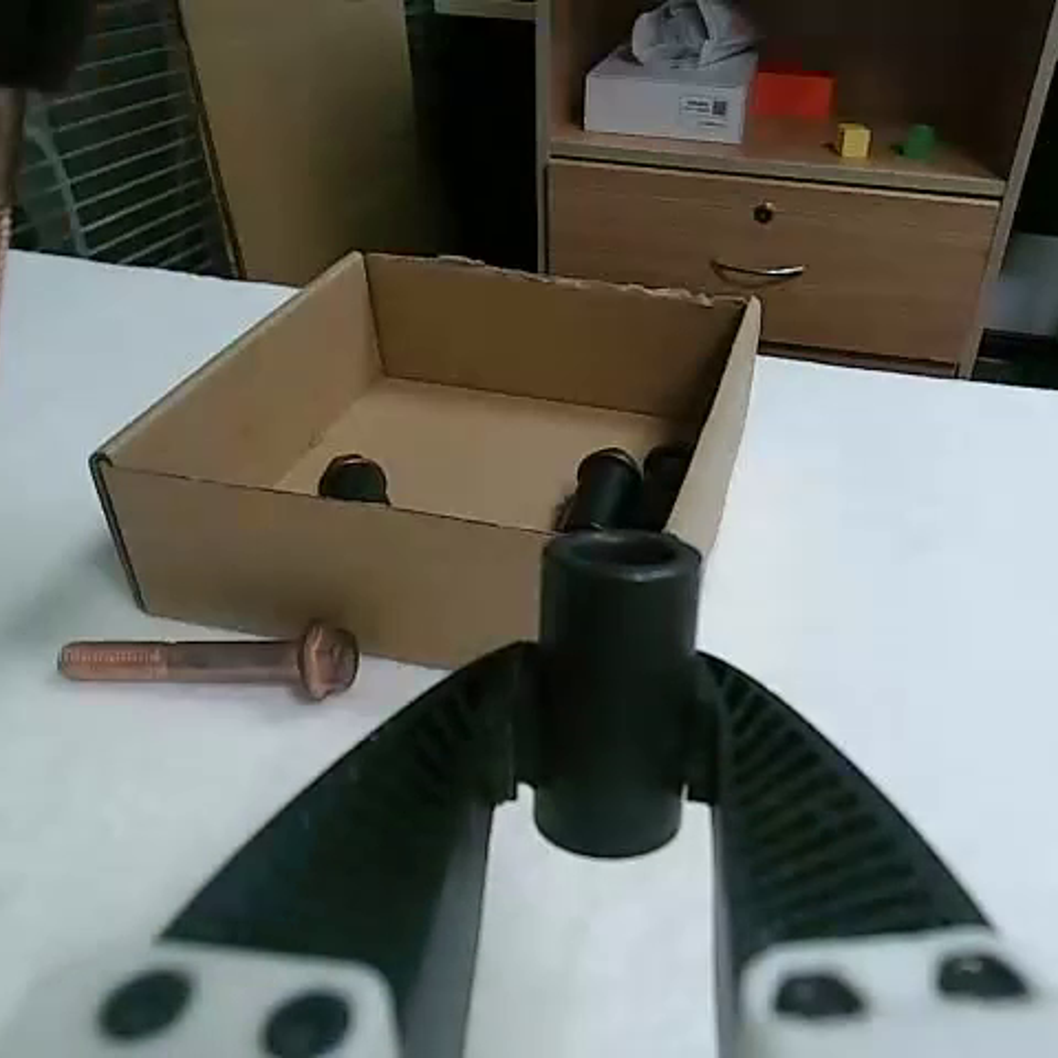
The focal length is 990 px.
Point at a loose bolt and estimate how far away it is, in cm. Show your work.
Position in the image: (208, 657)
Edge pixels: (58, 663), (358, 663)
Span in pixels = 358 − 58 = 300 px
Physical span ≈ 7.4 cm
Depth = focal length × physical span ÷ span in pixels = 990 × 7.4 ÷ 300 = 24.4 cm
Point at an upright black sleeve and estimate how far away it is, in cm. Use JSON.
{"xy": [616, 662], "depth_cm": 11.6}
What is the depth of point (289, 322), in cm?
32.6
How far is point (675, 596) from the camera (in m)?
0.115
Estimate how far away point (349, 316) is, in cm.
36.5
